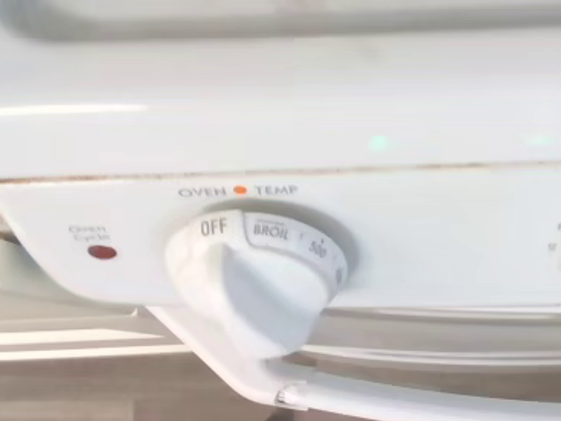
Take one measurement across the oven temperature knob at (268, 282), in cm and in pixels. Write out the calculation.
Actual size ≈ 6.3 cm
Edge pixels: (184, 227), (320, 316)
Size in the image = √((320 − 184)² + (316 − 227)²) = 163 px
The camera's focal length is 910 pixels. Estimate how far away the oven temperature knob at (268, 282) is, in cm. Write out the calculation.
Depth = focal length × actual size / size in the image = 910 × 6.3 / 163 = 35.2 cm
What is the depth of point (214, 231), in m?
0.317
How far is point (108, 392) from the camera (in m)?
1.225
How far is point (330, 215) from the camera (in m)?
0.328
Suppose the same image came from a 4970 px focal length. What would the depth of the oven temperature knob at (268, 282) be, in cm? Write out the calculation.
Depth = focal length × actual size / size in the image = 4970 × 6.3 / 163 = 192.1 cm
